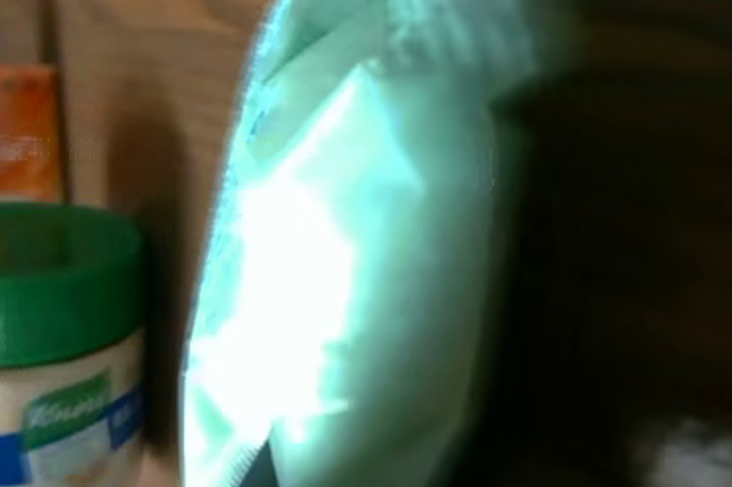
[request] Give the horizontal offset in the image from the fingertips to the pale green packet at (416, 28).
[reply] 0.9 cm to the right
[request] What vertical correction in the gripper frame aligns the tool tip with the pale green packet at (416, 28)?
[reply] 6.1 cm up
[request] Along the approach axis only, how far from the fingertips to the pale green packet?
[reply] about 0.7 cm
